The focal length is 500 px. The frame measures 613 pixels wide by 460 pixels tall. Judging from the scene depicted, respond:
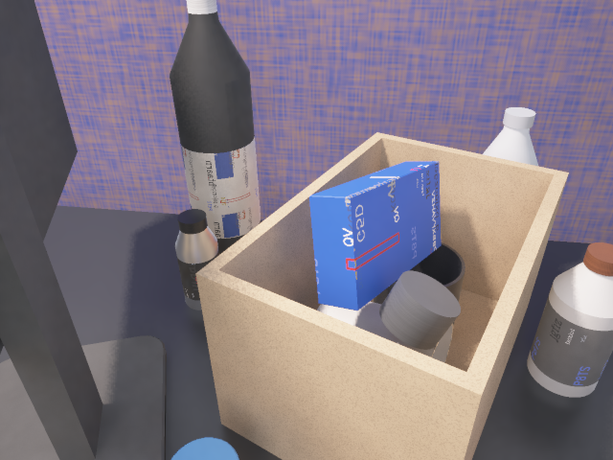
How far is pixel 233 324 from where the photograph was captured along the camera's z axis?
355 mm

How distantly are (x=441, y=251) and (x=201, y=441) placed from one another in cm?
30.4

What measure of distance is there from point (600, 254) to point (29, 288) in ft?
1.403

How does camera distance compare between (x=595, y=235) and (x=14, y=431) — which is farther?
(x=595, y=235)

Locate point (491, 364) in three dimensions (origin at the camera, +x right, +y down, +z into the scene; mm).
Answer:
(104, 75, 277)

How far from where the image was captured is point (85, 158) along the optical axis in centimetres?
93.6

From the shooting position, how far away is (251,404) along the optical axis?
397 mm

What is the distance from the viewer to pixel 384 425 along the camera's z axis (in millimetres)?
317

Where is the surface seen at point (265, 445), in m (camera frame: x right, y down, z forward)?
(-0.034, 0.181, 0.416)

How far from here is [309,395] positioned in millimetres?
346

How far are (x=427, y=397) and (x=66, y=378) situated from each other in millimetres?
257

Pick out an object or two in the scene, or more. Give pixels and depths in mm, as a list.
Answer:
- bottle (215, 126): 538 mm
- box (374, 231): 385 mm

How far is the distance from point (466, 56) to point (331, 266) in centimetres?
51.0

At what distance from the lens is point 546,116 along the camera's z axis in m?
0.767

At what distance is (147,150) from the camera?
0.907 metres

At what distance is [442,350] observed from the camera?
46.6 cm

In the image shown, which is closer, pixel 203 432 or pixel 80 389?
pixel 80 389

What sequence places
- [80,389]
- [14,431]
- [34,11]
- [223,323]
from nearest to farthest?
1. [223,323]
2. [80,389]
3. [14,431]
4. [34,11]
